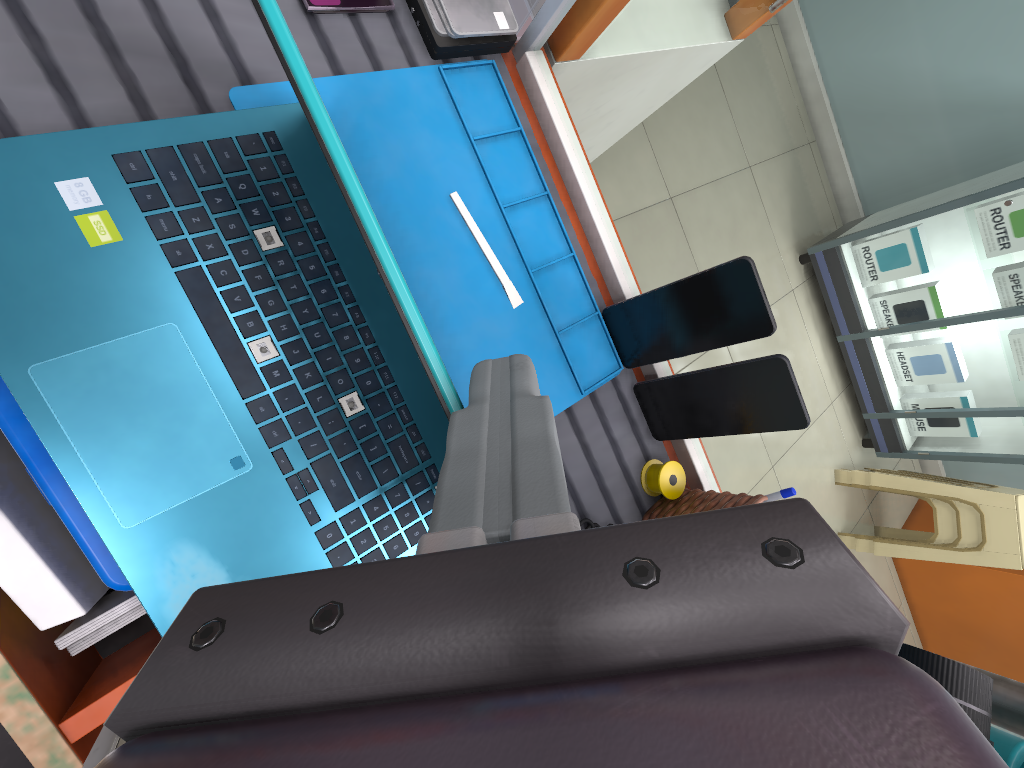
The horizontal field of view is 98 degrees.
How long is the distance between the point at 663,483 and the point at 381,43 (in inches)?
19.82

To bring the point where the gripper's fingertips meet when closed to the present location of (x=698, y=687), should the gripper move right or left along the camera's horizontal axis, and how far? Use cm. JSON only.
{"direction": "right", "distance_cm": 2.0}

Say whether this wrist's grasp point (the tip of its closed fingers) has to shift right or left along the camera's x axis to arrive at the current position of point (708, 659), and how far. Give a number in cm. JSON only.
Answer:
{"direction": "right", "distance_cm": 2.3}

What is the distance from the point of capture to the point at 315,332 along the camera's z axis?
1.062 ft

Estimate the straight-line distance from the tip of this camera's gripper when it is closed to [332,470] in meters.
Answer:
0.221

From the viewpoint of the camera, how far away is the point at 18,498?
30.5 centimetres

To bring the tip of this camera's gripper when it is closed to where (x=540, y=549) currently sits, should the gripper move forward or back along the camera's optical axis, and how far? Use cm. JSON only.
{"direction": "back", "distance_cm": 9.0}

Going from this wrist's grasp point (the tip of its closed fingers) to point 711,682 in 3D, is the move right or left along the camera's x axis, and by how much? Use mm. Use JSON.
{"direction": "right", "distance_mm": 21}

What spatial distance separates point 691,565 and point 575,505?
414mm

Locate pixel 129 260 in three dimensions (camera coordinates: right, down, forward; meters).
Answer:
(-0.238, -0.077, 0.276)

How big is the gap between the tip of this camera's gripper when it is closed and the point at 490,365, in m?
0.016

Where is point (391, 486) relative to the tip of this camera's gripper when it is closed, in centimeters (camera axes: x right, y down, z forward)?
(-9.2, 7.6, 18.9)

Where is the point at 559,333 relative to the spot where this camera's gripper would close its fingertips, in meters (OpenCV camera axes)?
(0.050, -0.055, 0.301)

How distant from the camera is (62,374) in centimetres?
25.7

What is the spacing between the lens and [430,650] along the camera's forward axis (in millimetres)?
54

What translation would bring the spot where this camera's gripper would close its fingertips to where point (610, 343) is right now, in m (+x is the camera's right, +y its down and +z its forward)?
(0.110, -0.048, 0.336)

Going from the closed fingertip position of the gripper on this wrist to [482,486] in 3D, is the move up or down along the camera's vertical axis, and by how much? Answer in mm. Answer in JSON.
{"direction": "down", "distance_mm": 18}

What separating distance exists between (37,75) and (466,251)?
11.73 inches

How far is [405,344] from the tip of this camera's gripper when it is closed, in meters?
0.222

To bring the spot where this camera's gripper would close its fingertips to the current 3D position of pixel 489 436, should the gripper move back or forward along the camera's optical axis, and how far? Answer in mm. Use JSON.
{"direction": "back", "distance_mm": 45}
